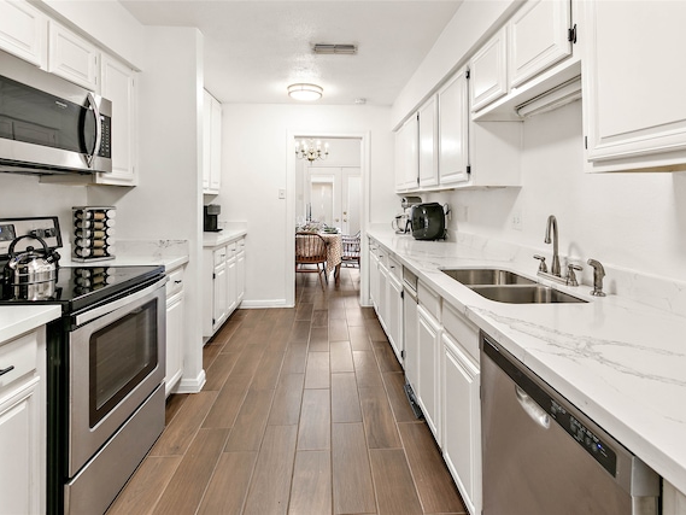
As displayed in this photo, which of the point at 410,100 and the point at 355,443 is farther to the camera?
the point at 410,100

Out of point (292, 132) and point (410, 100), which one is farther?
point (292, 132)

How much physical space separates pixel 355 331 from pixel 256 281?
1525mm

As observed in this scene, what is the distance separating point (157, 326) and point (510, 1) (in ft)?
7.46

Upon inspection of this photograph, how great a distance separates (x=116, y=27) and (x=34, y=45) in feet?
2.25

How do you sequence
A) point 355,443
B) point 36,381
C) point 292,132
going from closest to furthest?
point 36,381, point 355,443, point 292,132

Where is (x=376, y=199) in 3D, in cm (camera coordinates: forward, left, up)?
(514, -41, 70)

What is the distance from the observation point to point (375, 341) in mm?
3863

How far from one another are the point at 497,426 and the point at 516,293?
0.82 meters

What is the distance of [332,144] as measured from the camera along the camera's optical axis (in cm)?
959

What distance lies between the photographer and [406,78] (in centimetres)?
399

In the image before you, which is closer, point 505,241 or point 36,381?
point 36,381

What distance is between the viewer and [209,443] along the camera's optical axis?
2.18 meters

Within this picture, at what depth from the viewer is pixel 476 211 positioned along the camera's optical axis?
128 inches

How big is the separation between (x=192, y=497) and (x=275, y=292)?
11.2ft

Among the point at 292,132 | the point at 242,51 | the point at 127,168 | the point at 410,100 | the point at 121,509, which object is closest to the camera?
the point at 121,509

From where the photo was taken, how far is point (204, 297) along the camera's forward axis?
3.64m

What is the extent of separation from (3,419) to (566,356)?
1506mm

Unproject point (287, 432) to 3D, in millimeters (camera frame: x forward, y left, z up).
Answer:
(2286, 299, -941)

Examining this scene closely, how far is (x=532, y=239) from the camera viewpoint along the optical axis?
7.70ft

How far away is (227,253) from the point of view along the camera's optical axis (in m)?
4.18

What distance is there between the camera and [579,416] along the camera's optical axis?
2.69ft

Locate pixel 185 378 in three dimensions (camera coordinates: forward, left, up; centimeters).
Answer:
(282, 105, -80)
